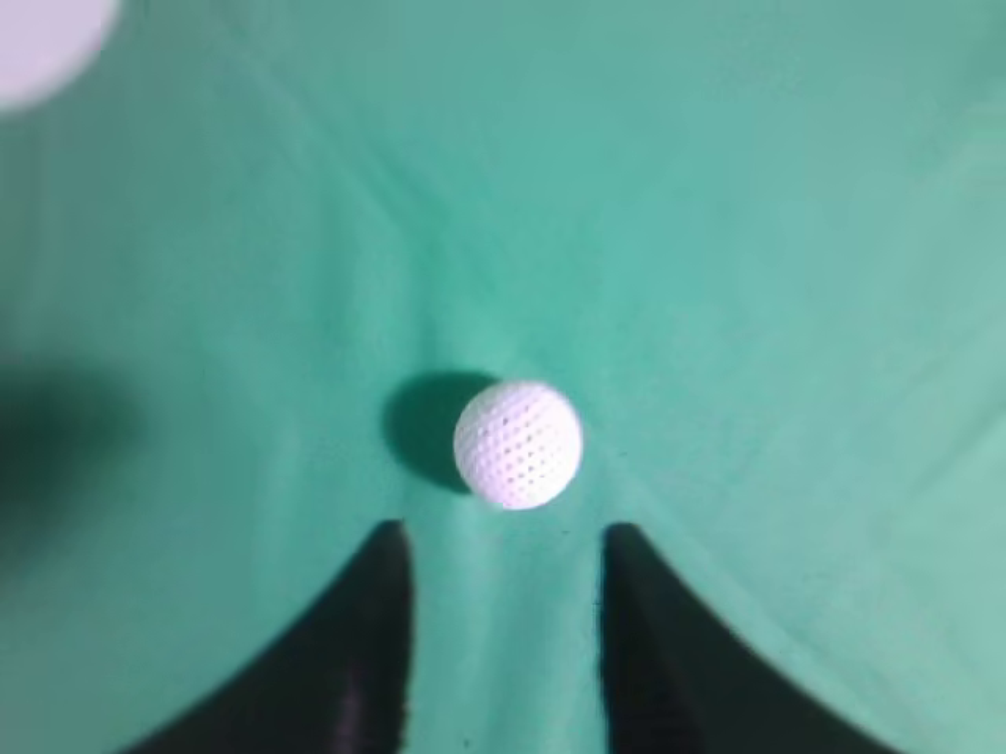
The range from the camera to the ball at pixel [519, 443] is 0.245 metres.
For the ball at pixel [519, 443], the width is 0.043 metres.
